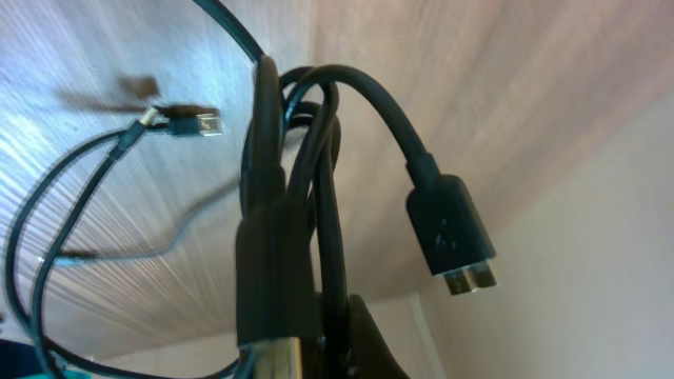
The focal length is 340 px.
How much is the width of the chunky black plug seen at <457, 247>, in inches? Answer: 0.6 inches
